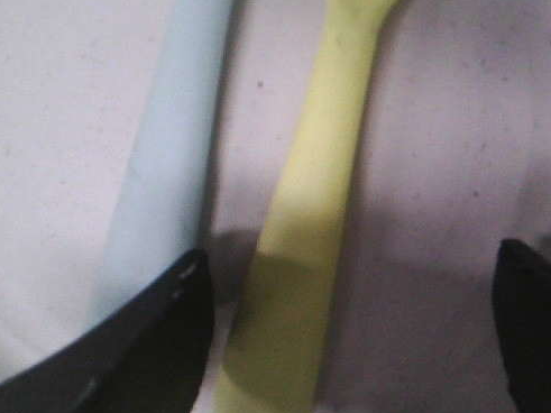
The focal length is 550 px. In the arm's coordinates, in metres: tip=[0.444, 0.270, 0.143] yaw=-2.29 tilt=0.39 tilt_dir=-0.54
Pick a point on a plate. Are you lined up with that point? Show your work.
Plate: pixel (540, 95)
Going straight down, the gripper lands at: (368, 277)
Gap right in the image ≈ 0.040 m
Gap up in the image ≈ 0.041 m
Image right, in the arm's axes = (cos(yaw), sin(yaw)) = (cos(-2.29), sin(-2.29)) = (-0.659, -0.752)
Image up, in the arm's axes = (-sin(yaw), cos(yaw)) = (0.752, -0.659)
Move = gap right × image right + gap up × image up = 0.040 × (-0.659, -0.752) + 0.041 × (0.752, -0.659) = (0.004, -0.057) m
Target = tip + move = (0.444, 0.270) + (0.004, -0.057) = (0.448, 0.213) m
Distance to move = √(0.004² + (-0.057)²) = 0.057 m
Lined up (within 0.02 m)? 0.057 ≥ 0.02, so no
